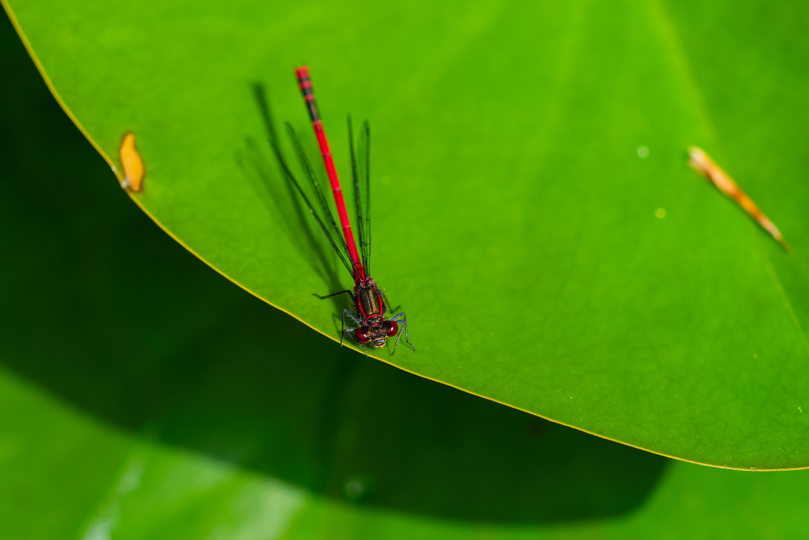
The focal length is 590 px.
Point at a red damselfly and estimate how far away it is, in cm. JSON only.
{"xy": [342, 233], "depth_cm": 6.8}
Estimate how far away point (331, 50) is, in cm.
6.9
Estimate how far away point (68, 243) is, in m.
0.076
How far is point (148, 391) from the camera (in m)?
0.076
